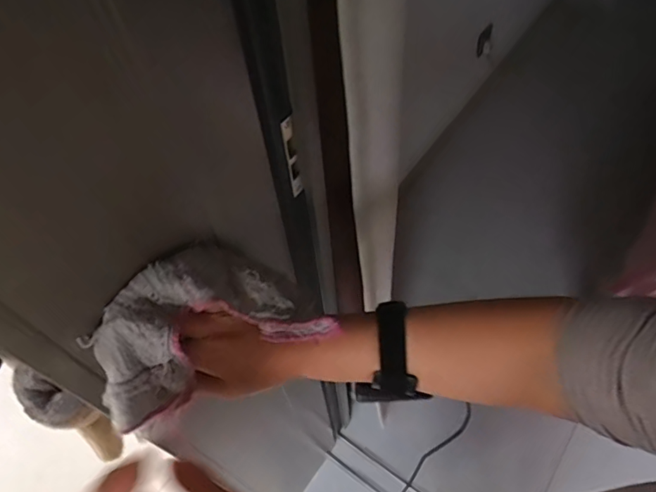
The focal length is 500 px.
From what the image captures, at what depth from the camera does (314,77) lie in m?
0.414

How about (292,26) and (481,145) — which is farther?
(481,145)

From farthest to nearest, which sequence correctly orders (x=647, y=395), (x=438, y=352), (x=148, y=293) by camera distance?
(x=438, y=352), (x=148, y=293), (x=647, y=395)

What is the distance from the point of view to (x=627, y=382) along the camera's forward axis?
29.0 centimetres

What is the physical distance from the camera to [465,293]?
1628mm

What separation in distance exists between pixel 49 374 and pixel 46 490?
128.1 cm

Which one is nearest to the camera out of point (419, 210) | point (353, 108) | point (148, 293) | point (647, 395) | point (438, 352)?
point (647, 395)

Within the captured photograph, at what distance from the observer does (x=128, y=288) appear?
34.0 centimetres

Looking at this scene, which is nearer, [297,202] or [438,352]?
[438,352]

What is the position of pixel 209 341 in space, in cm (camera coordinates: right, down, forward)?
(-9.3, 7.5, 39.2)

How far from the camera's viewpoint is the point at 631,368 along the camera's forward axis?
0.945 feet

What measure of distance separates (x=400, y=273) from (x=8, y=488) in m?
1.237

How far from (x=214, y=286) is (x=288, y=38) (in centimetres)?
19.2

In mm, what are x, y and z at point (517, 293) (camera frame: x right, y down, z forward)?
(601, 149, 1582)

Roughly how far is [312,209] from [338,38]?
186mm

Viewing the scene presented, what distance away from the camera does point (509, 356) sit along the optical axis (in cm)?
36.7

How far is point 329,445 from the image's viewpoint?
130.7 centimetres

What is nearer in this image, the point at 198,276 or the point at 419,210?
the point at 198,276

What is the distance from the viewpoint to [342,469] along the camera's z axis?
1.301m

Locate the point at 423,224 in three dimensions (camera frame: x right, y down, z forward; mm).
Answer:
(285, -65, 1493)

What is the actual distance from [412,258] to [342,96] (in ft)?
3.869

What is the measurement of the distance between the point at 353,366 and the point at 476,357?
3.82 inches

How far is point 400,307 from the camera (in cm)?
42.1
